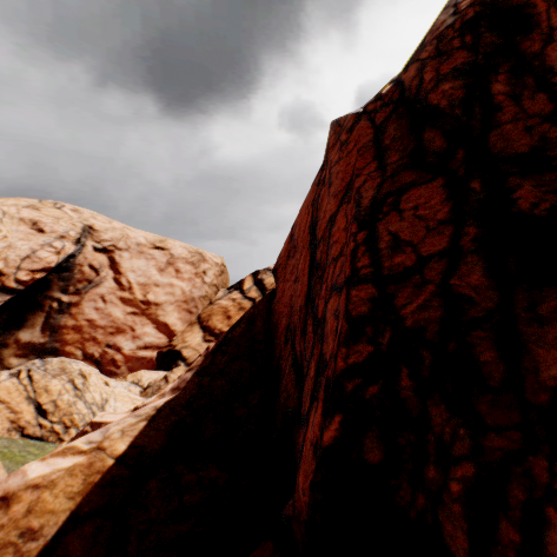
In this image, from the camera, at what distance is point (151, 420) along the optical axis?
10980mm

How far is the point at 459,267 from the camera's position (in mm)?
5018

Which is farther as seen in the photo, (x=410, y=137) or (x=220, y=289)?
(x=220, y=289)

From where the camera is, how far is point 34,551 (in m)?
8.75

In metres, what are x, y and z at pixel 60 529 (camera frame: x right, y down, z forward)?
(-4.97, 5.76, 9.05)

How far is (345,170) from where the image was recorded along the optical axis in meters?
8.70

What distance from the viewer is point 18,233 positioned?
114 feet

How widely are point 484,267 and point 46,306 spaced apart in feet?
129

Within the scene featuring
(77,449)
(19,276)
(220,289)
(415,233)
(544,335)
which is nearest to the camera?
(544,335)

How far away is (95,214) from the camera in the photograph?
1772 inches

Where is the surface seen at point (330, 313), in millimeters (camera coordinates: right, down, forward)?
(976, 649, 6903)

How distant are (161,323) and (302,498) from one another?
35.7 metres

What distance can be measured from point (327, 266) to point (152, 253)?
3700 cm

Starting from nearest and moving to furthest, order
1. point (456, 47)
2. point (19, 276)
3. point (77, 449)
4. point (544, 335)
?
point (544, 335), point (456, 47), point (77, 449), point (19, 276)

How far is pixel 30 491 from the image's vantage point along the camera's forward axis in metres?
9.52

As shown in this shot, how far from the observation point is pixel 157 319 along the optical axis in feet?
129

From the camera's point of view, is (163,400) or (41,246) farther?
(41,246)

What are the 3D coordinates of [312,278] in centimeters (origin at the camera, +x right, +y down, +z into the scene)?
(86, 0, 918)

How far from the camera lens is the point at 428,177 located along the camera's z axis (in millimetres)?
6366

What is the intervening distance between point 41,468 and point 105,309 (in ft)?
97.8

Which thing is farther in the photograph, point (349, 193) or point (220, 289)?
point (220, 289)

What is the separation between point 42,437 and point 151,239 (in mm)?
23939

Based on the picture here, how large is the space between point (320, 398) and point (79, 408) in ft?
78.2
